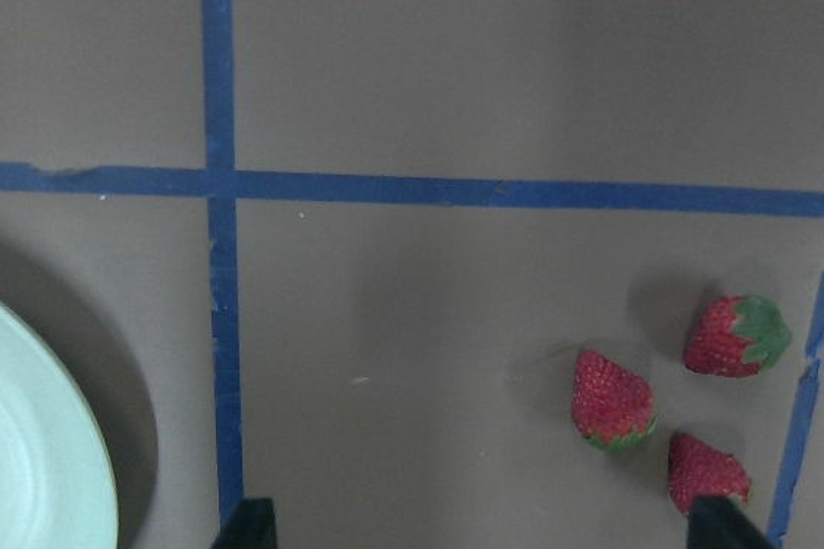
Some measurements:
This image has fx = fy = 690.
Find: distance between gripper tips and the strawberry @ (739, 338). Report lengths in mm.
=> 141mm.
